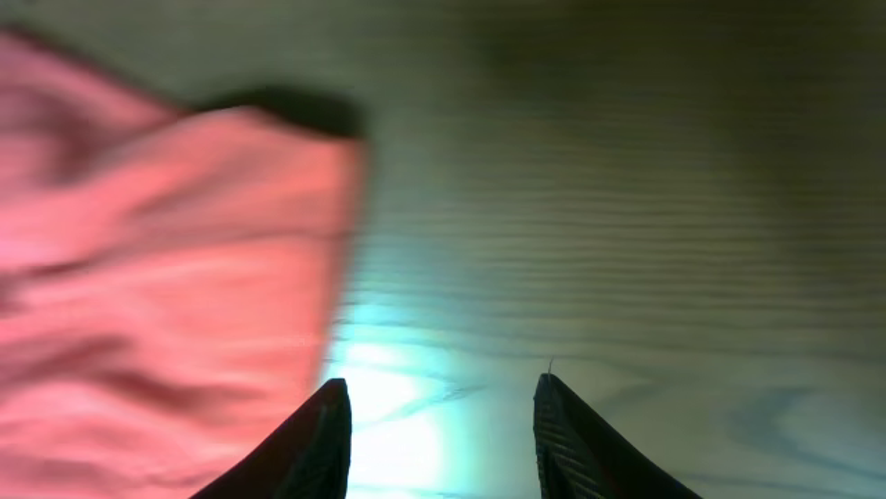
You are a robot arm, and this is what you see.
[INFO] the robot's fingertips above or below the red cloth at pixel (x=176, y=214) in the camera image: Below.
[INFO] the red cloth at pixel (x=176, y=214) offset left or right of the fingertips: Left: 11.4 cm.
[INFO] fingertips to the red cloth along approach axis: 10.9 cm.
